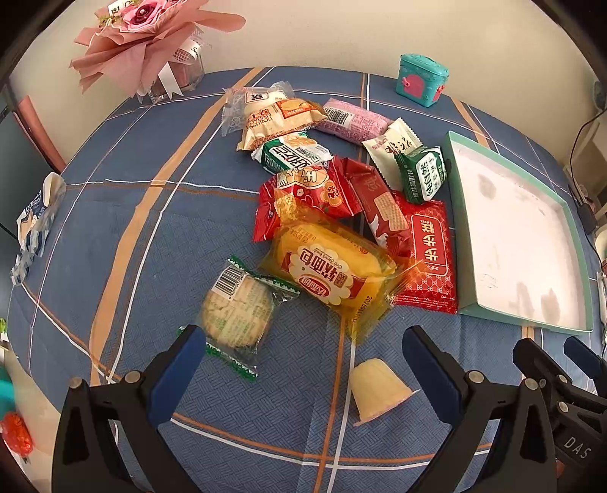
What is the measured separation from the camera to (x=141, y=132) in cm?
29.0

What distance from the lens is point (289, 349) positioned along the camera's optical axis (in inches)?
6.25

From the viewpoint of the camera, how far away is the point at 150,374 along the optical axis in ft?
0.209

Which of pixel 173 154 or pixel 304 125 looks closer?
pixel 304 125

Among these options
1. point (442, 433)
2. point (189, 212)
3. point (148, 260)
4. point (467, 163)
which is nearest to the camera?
point (442, 433)

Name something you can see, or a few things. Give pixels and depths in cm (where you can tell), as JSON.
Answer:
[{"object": "yellow bread packet", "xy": [329, 274], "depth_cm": 13.2}, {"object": "small teal box", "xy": [421, 79], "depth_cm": 26.0}, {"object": "green packet", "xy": [424, 173], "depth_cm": 17.8}, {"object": "jelly cup", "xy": [376, 388], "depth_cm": 12.0}, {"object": "flat red packet", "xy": [430, 258], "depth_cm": 17.4}, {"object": "blue-white wrapper", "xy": [36, 224]}]

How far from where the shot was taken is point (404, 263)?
0.563 feet

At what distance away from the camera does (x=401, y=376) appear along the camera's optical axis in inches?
5.78

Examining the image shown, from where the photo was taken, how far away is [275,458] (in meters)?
0.123

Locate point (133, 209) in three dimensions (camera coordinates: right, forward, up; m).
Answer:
(-0.195, 0.214, 0.059)

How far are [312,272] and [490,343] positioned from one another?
0.179m

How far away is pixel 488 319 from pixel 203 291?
0.251 metres

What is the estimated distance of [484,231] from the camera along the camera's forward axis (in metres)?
0.195

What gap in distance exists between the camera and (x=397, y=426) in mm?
130

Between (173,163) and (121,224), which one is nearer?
(121,224)

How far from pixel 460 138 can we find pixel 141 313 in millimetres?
413

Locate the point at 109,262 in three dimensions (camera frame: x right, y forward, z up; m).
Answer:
(-0.207, 0.187, -0.002)

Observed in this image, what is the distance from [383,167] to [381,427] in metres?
0.227
